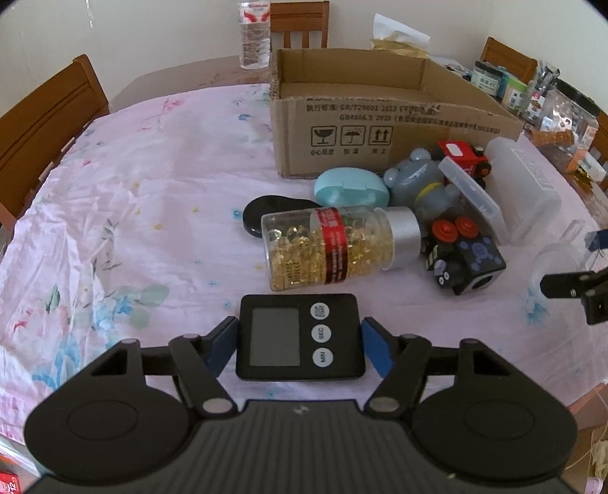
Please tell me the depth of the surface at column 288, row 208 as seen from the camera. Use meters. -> approximately 0.204 m
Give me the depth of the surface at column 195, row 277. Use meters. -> approximately 0.180 m
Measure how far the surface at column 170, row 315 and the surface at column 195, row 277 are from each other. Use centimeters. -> approximately 3.2 cm
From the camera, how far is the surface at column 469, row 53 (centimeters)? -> approximately 107.1 cm
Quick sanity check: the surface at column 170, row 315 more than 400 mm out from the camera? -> no
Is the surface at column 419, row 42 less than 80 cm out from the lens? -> yes
